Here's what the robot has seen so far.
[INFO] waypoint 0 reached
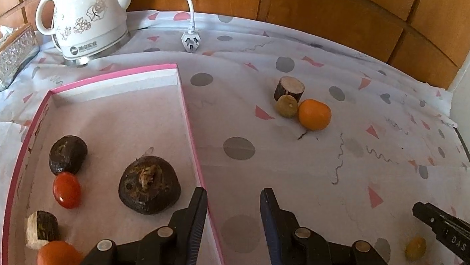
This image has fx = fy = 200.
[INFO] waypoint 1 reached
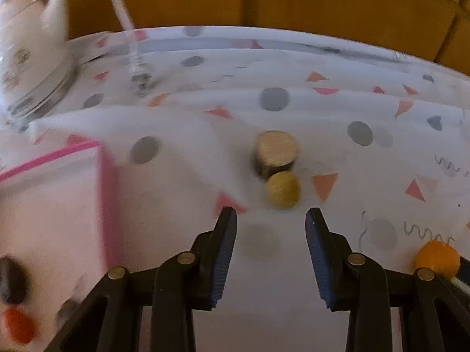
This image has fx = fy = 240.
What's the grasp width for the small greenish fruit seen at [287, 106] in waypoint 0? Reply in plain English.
I'd put it at 3cm.
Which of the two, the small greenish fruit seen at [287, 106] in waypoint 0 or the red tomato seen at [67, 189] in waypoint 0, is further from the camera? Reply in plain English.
The small greenish fruit is the farther one.
